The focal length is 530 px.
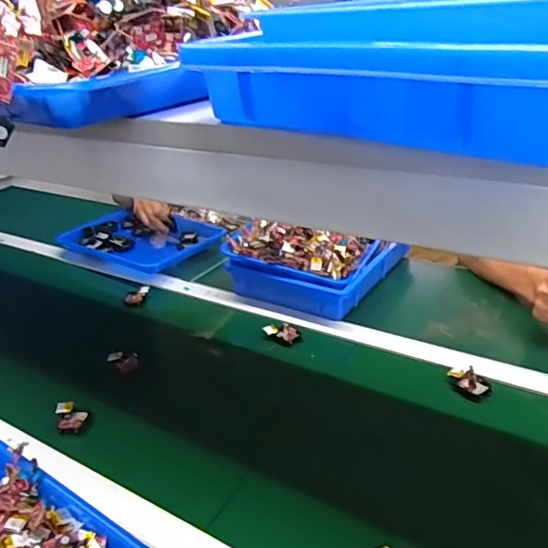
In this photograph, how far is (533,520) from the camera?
0.878 metres

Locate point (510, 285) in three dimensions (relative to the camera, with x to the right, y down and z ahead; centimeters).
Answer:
(39.3, 2.1, 90.5)

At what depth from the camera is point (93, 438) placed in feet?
2.217

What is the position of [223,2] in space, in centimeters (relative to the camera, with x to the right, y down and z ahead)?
(-3.9, -20.5, 41.6)

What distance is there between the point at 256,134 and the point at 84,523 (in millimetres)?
446

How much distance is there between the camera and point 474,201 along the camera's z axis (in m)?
0.254

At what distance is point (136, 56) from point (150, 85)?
27 mm

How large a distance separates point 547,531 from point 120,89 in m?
0.933

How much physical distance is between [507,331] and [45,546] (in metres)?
0.702

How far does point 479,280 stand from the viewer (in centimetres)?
96.8

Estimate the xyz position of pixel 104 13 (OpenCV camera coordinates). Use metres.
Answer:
(-0.110, -0.168, 0.350)

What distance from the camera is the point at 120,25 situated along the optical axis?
0.357 metres

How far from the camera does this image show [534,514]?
0.879m

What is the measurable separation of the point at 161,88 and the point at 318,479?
0.622m

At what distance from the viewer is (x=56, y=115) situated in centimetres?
30.4

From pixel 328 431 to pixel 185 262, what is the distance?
465 mm

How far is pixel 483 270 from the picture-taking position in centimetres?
97.1

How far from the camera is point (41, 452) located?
0.604 m
